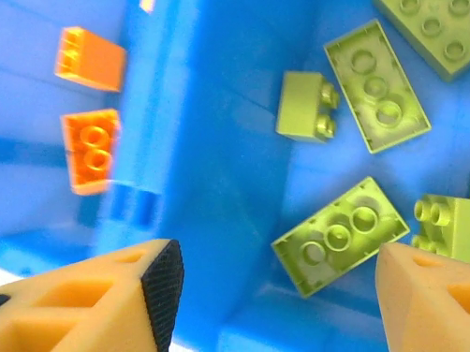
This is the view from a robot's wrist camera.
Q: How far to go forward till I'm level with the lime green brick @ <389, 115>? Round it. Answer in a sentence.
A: In the gripper's forward direction, the gap from the tips to the lime green brick @ <389, 115> measures 10cm.
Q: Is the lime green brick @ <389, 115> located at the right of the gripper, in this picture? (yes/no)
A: yes
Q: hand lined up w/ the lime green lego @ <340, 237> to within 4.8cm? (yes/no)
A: no
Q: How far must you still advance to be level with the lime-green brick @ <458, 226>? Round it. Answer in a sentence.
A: Along where the gripper points, the separation between its tips and the lime-green brick @ <458, 226> is 5cm.
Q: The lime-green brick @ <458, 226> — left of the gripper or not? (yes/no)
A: no
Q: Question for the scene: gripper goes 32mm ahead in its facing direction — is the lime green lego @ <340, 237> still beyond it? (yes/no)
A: yes
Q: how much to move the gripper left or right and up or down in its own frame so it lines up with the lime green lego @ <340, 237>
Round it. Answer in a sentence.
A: The sideways and vertical offset from the gripper's axis to the lime green lego @ <340, 237> is 3cm right and 6cm down.
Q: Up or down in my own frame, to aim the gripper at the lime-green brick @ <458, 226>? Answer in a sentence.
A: To aim directly at the lime-green brick @ <458, 226>, the end effector must shift, in its own frame, down.
